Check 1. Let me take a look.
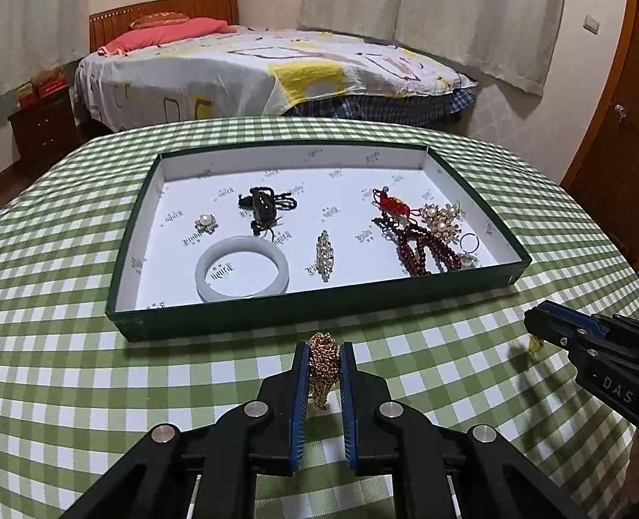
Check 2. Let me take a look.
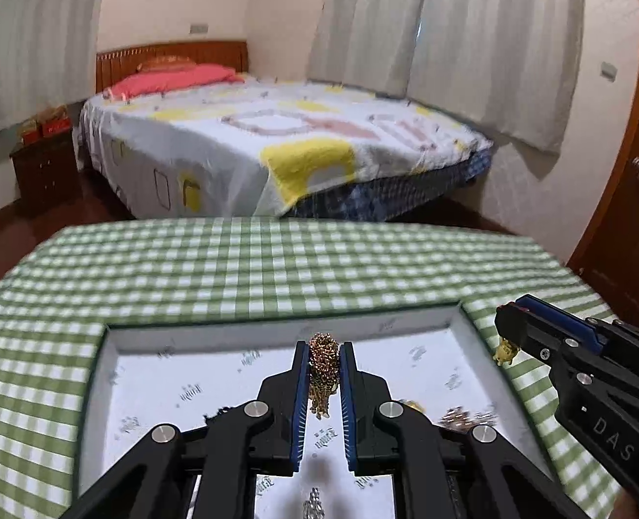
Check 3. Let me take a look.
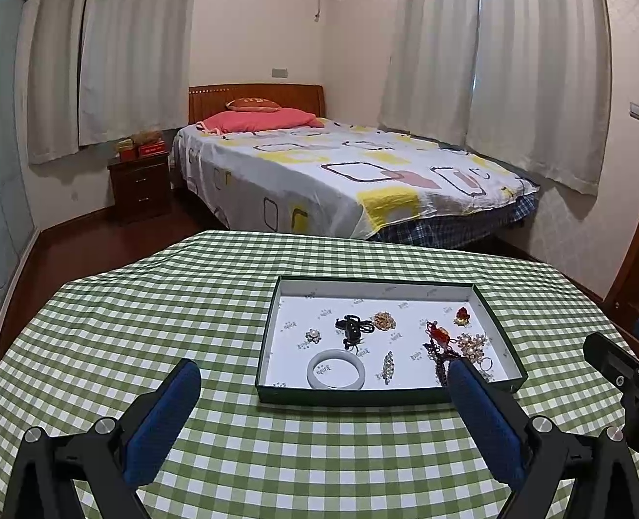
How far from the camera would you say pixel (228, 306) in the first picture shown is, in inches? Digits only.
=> 6.4
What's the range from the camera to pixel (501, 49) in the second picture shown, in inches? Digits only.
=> 39.7
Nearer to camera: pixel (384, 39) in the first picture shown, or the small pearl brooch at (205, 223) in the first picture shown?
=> small pearl brooch at (205, 223) in the first picture shown
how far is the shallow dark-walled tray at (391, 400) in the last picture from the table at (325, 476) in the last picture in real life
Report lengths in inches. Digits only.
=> 4.3
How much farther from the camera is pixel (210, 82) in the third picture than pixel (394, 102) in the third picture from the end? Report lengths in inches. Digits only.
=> 50.1
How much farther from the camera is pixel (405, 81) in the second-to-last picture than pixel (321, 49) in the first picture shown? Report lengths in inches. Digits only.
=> 26.3
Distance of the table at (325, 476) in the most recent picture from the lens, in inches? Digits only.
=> 9.0
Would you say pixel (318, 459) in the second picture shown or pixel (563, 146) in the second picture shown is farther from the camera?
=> pixel (563, 146) in the second picture shown
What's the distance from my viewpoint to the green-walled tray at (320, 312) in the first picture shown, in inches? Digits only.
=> 7.5
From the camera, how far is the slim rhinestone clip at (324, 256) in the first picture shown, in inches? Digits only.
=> 9.2
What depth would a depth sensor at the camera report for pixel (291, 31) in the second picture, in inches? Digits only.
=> 73.3
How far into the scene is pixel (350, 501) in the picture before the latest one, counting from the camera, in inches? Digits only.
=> 5.8
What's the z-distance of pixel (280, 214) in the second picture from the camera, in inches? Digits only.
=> 17.9
